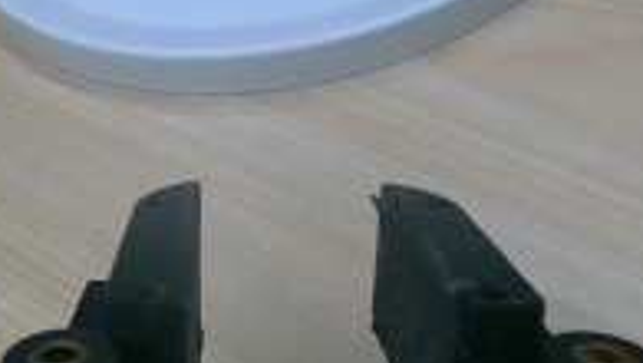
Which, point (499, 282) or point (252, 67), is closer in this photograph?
point (499, 282)

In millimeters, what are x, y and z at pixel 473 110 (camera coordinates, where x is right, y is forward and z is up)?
(33, 167, 16)

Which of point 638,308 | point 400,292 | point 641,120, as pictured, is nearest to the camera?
point 400,292

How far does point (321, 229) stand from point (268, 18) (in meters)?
0.06

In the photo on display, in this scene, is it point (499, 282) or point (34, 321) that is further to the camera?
point (34, 321)

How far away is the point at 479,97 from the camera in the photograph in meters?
0.17

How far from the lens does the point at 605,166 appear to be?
6.12 inches

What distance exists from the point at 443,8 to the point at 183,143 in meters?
0.07

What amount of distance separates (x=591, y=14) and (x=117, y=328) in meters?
0.15

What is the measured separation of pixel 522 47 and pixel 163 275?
127 mm

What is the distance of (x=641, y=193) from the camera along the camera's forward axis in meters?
0.15

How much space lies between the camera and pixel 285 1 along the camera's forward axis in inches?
7.02

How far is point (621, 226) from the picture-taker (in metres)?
0.15

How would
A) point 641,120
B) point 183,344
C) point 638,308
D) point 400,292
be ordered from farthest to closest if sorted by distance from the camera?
point 641,120
point 638,308
point 400,292
point 183,344

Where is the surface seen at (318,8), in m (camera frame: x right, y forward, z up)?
(-0.001, 0.176, 0.042)

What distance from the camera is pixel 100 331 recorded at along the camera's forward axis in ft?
0.23

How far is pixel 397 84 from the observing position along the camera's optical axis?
17.4 centimetres

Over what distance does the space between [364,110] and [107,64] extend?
0.07 m

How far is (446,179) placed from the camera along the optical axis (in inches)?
6.18

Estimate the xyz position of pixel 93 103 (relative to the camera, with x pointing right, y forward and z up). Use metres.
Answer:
(-0.059, 0.181, 0.020)

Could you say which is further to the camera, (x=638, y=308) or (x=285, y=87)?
(x=285, y=87)

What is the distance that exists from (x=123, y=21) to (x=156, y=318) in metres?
0.13

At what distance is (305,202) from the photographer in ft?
0.52
